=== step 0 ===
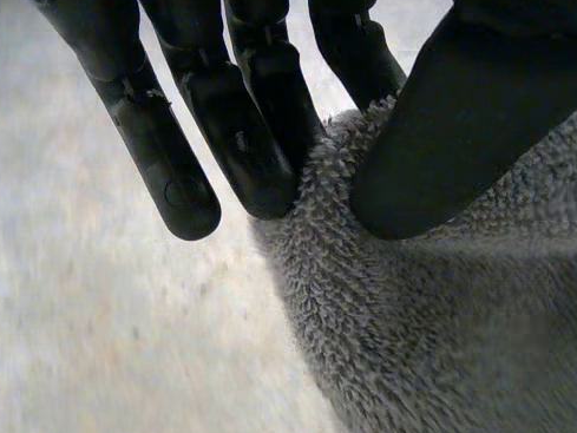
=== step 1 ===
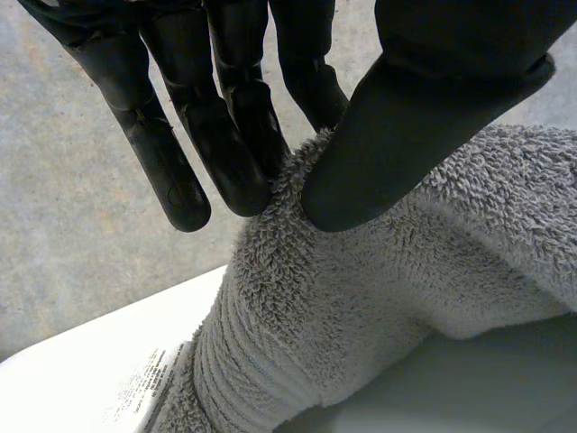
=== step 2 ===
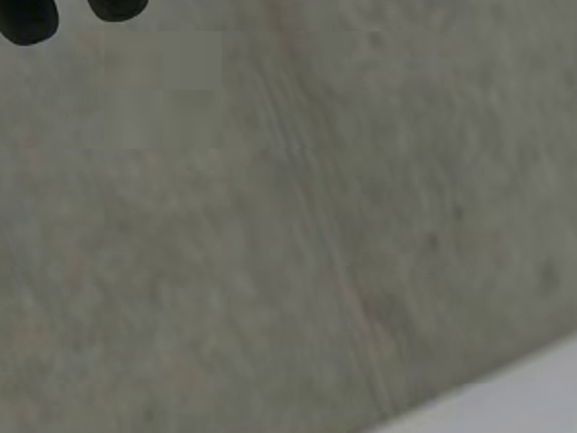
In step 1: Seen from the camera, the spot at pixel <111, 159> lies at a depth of 0.596 m.
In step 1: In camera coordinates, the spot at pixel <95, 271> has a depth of 0.616 m.
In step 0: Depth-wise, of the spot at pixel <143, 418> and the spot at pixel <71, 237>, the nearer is the spot at pixel <143, 418>.
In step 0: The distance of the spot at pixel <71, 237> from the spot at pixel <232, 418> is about 0.358 m.
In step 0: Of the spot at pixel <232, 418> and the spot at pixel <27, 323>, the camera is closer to the spot at pixel <232, 418>.
